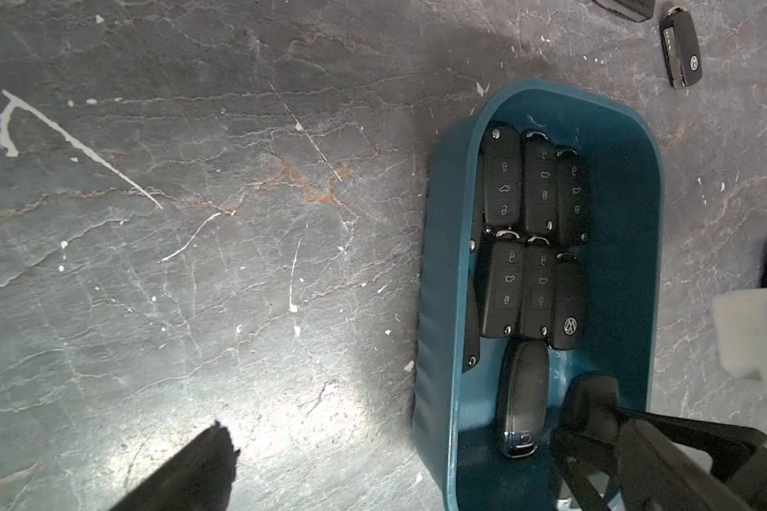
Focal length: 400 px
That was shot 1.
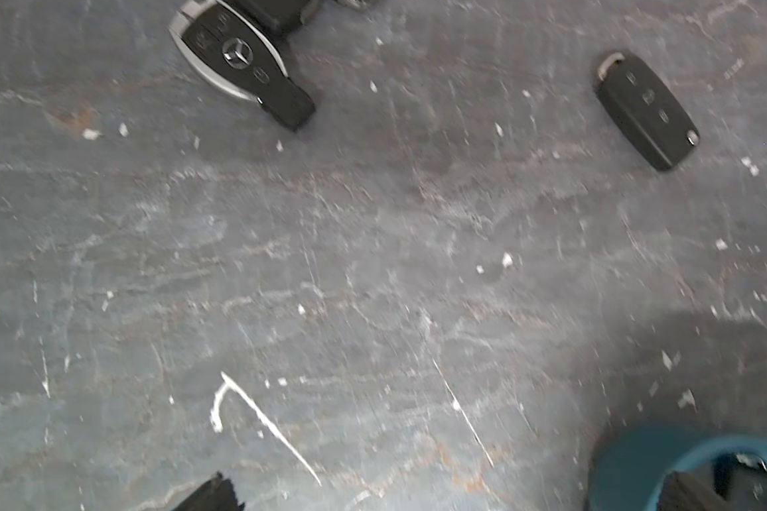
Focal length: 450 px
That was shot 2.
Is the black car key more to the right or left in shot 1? Right.
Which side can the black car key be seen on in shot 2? Right.
